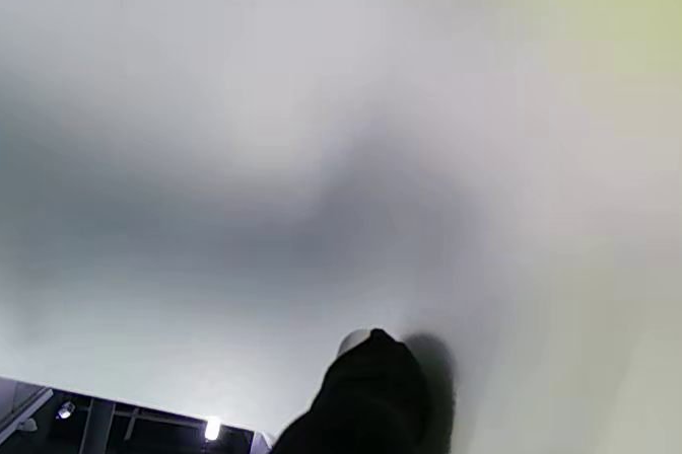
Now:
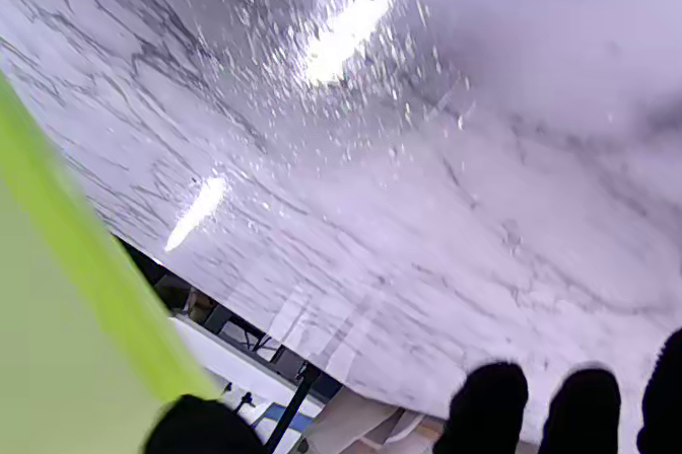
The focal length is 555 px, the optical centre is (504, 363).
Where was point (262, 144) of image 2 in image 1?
out of view
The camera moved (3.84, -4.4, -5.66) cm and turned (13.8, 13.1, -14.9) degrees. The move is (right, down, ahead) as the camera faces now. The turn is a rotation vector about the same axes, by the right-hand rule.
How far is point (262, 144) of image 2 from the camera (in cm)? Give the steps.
In image 1: out of view, so can't triangulate
Depth by eye: about 30.4 cm
